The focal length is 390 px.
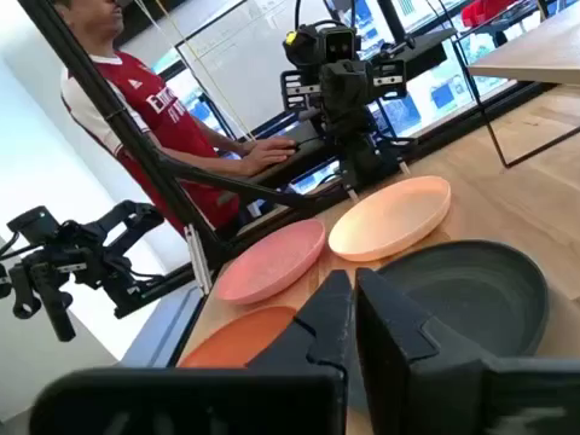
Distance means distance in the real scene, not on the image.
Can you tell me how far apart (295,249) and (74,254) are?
19.05 inches

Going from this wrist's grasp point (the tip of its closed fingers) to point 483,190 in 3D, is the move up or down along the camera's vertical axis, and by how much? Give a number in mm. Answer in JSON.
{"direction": "up", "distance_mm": 54}

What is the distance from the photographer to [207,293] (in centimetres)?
74.7

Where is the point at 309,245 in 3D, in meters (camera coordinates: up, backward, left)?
(-0.048, -0.657, -0.035)

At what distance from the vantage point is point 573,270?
12.10 inches

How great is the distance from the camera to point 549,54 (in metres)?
0.33

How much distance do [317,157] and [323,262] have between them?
54.8cm

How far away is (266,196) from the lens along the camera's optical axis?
778 mm

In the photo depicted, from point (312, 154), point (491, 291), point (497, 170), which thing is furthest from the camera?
point (312, 154)

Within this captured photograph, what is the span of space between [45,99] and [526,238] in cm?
361.7

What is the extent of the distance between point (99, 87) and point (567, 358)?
0.78 meters

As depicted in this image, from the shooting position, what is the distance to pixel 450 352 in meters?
0.06

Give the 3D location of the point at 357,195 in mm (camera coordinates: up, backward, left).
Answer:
(42, -734, -128)

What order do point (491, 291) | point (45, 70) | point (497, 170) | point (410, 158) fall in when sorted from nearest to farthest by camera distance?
point (491, 291)
point (497, 170)
point (410, 158)
point (45, 70)

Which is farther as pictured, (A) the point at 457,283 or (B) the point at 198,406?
(A) the point at 457,283

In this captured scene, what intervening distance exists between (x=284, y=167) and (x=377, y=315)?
3.349 feet

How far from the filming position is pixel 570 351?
0.828ft

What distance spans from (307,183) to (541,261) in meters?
0.78

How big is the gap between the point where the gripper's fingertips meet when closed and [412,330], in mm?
41

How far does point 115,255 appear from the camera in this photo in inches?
34.73

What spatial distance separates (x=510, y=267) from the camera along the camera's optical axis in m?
0.33

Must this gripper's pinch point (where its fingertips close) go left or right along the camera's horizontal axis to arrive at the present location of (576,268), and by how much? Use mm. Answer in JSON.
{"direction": "right", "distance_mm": 220}

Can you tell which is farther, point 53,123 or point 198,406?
point 53,123

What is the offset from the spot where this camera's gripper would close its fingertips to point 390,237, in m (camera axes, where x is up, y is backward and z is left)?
(-0.009, -0.422, -0.122)

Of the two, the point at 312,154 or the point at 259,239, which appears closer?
the point at 259,239

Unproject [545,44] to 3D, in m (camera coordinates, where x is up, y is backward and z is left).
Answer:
(0.168, -0.360, -0.247)

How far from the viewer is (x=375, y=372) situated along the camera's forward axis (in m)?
0.08
